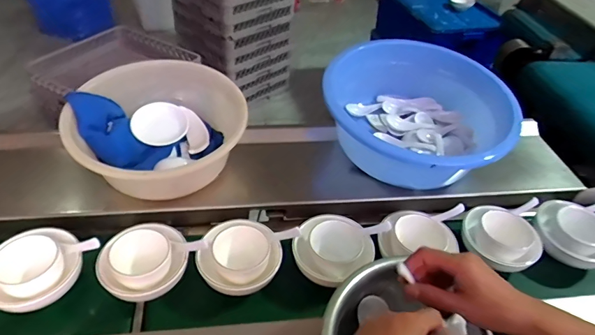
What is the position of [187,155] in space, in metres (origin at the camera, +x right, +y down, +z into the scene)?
(-0.183, -0.020, 0.690)

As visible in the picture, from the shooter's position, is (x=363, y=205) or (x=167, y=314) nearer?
(x=167, y=314)

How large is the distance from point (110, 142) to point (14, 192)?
0.19 metres

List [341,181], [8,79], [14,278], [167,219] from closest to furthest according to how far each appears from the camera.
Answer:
[14,278] → [167,219] → [341,181] → [8,79]

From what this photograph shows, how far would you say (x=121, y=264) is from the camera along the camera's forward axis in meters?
0.58

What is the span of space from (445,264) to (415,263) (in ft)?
0.10

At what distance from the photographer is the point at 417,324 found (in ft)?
1.19

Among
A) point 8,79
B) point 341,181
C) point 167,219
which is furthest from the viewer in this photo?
point 8,79

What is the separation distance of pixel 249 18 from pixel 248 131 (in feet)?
4.47

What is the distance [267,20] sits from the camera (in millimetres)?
2041

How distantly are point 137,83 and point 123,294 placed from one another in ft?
1.21

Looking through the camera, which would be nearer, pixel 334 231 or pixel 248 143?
pixel 334 231

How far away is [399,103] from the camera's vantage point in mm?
824

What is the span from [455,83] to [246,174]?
429 mm

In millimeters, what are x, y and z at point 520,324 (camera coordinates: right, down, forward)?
(212, 150, 394)

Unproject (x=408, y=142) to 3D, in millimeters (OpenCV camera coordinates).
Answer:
(199, -46, 744)

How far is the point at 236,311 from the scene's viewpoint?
0.55 m

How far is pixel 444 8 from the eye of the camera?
175.4 cm

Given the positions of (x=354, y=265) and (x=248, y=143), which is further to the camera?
(x=248, y=143)

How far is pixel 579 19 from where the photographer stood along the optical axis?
1.41m

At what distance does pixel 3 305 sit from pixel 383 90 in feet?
2.30

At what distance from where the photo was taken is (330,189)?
2.462ft

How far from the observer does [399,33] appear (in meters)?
1.86
